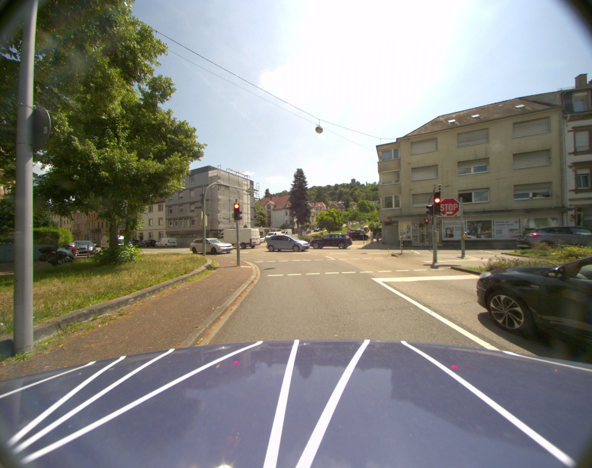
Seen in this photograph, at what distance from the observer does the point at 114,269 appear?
893cm

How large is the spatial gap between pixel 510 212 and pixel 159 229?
56934mm

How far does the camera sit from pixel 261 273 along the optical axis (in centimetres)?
918

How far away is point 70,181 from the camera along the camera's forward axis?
884cm

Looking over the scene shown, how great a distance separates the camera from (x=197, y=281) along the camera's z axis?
7304mm

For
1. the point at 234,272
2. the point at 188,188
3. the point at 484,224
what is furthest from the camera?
the point at 188,188

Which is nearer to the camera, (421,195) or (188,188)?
(421,195)

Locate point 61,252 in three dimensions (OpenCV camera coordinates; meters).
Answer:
(-12.95, 0.90, 11.41)

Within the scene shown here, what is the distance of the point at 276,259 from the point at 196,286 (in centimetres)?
788

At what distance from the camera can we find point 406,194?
77.6 ft

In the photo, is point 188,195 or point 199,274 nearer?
point 199,274

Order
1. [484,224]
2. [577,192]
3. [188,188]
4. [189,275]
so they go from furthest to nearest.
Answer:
[188,188] → [484,224] → [577,192] → [189,275]

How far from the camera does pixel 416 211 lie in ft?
76.2

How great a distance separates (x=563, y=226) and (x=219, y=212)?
140 ft

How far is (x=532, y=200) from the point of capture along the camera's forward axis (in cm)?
1925

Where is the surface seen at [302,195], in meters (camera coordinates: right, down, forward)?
(1.91, -14.40, 72.66)

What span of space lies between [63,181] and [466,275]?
15604mm

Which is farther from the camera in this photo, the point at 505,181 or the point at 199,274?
the point at 505,181

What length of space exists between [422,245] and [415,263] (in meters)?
14.4

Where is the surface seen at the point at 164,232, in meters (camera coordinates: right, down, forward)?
(-28.82, -0.91, 45.14)

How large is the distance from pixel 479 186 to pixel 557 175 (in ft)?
18.0

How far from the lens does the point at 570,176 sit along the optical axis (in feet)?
60.0

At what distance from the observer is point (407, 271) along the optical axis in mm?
8610
